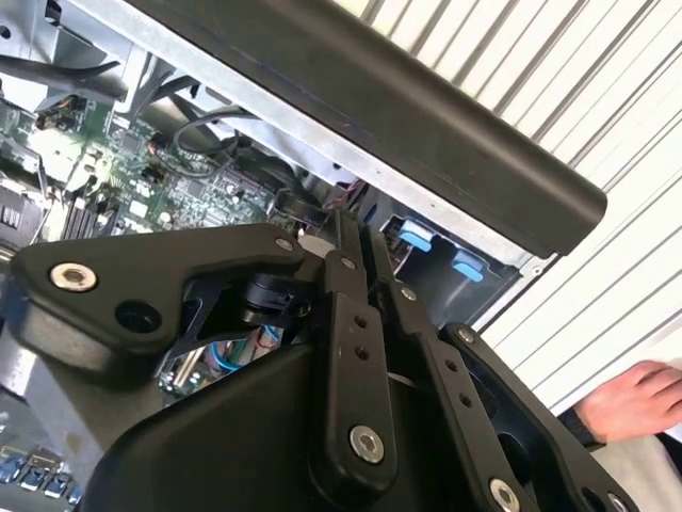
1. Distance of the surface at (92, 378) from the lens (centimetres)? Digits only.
6.7
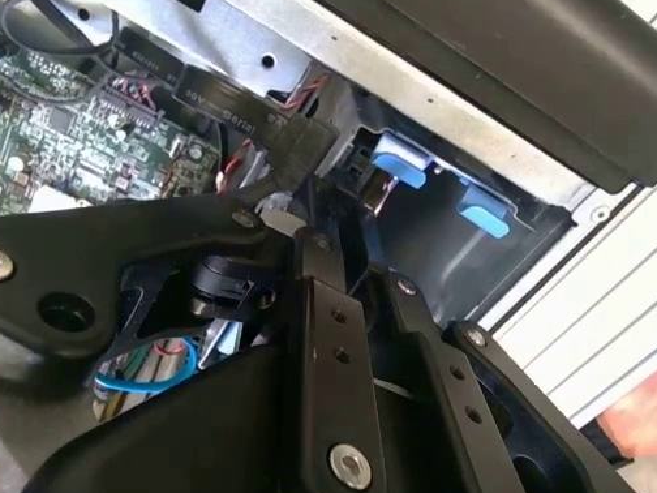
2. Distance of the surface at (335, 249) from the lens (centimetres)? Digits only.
12.4
